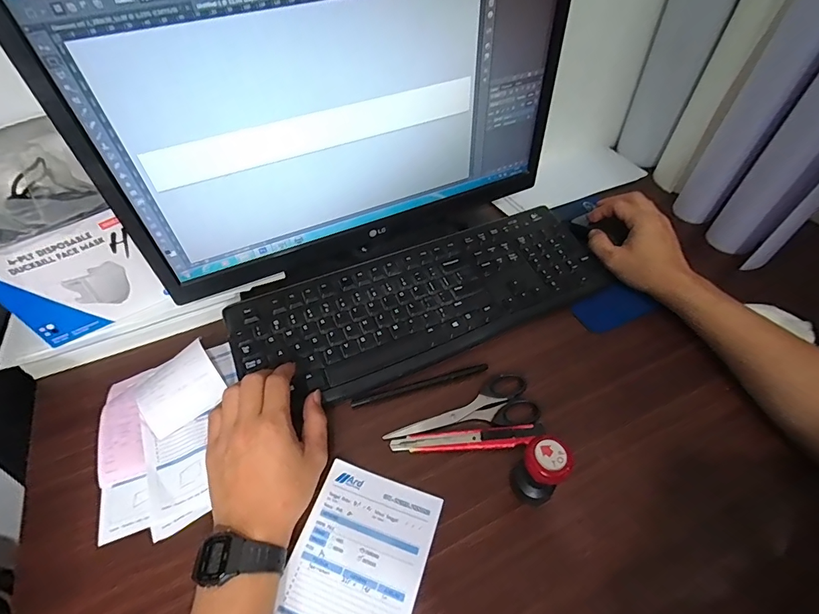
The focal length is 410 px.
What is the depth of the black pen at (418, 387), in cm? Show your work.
Edges: (350, 404), (488, 366)
Physical size parallel to the image plane ≈ 15.1 cm
Size in the image = √((488 − 350)² + (404 − 366)²) = 143 px
Depth = focal length × physical size / size in the image = 410 × 15.1 / 143 = 43.3 cm
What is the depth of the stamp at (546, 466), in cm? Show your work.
Edges: (563, 443), (519, 498)
Physical size parallel to the image plane ≈ 5.8 cm
Size in the image = √((563 − 519)² + (498 − 443)²) = 70 px
Depth = focal length × physical size / size in the image = 410 × 5.8 / 70 = 34.0 cm
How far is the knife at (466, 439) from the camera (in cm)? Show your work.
Edges: (389, 447), (543, 434)
Physical size parallel to the image plane ≈ 14.7 cm
Size in the image = √((543 − 389)² + (447 − 434)²) = 155 px
Depth = focal length × physical size / size in the image = 410 × 14.7 / 155 = 38.9 cm
